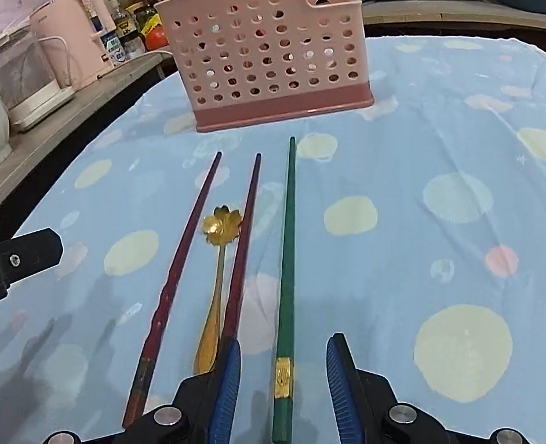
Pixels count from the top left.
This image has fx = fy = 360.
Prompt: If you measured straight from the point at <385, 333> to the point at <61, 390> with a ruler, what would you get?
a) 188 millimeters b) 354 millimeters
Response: a

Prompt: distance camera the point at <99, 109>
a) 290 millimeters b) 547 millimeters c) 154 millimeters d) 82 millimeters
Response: b

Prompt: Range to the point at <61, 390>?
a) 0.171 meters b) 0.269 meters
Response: a

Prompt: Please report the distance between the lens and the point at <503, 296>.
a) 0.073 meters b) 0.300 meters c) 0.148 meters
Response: c

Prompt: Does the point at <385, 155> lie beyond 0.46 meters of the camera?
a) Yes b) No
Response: b

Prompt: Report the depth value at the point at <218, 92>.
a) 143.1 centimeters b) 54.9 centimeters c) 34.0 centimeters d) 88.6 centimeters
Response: c

